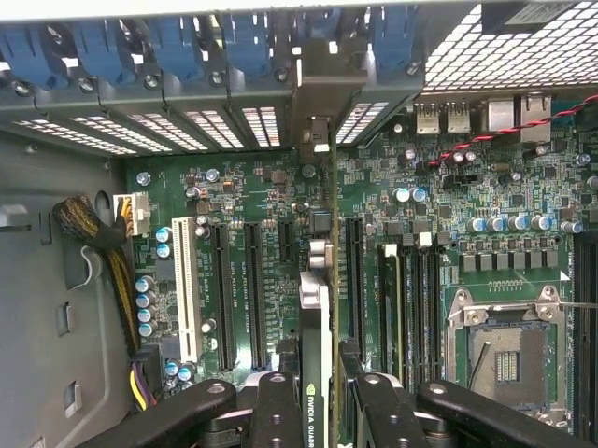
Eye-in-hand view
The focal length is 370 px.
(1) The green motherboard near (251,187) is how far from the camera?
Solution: Around 8.9 inches.
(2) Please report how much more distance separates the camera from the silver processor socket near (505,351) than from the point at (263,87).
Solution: Around 4.6 inches.
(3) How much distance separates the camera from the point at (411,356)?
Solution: Around 9.1 inches.
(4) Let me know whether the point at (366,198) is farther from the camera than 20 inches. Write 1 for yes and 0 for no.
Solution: 0
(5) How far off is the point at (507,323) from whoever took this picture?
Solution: Around 9.0 inches.
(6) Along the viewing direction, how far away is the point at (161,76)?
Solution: Around 4.4 inches.
